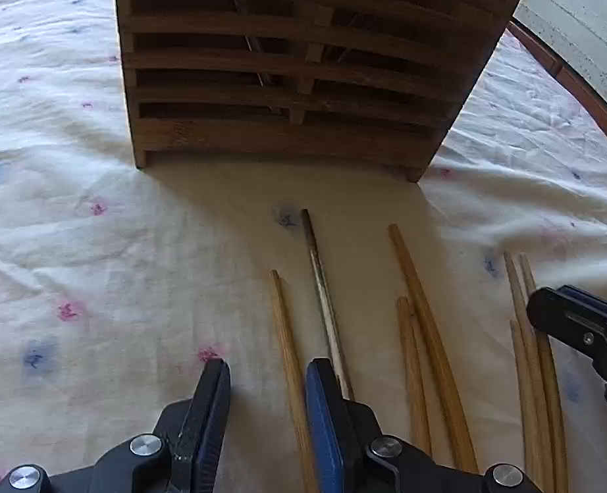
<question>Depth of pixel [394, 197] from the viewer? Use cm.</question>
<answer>19.3 centimetres</answer>
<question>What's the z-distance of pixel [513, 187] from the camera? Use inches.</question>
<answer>8.9 inches</answer>
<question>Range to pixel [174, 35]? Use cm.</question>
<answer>12.7 centimetres</answer>
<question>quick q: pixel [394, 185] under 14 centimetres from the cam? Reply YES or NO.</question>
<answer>NO</answer>
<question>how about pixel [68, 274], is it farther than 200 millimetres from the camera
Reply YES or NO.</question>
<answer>NO</answer>
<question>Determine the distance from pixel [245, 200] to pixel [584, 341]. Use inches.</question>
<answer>6.2 inches</answer>
